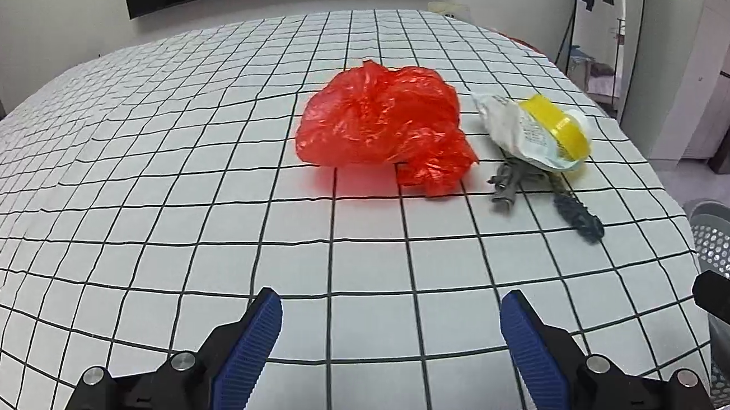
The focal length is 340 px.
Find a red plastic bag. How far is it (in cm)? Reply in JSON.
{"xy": [374, 115], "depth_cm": 20.5}
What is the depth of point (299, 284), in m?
0.186
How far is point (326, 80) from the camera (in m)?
0.373
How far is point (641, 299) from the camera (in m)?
0.176
